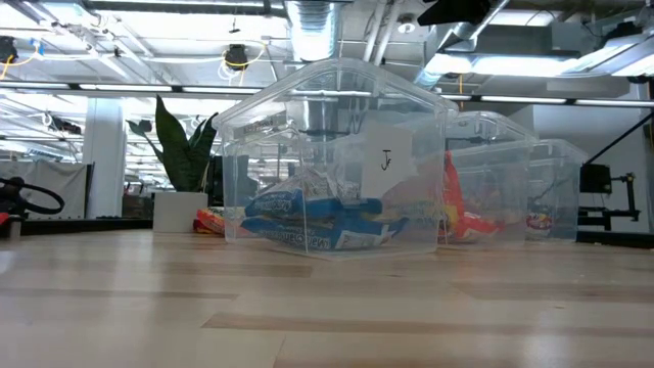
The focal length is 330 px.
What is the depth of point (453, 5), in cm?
43.7
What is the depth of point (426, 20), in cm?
44.0
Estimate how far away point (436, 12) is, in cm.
43.9
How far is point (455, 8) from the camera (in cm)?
43.7
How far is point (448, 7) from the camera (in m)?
0.438
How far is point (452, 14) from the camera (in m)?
0.437
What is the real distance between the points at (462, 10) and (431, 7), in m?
0.040
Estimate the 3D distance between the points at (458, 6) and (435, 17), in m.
0.032
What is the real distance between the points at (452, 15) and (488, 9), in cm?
5.5
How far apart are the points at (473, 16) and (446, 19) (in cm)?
3.8
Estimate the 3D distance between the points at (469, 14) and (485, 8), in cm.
3.2
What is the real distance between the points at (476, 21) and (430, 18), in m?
0.079
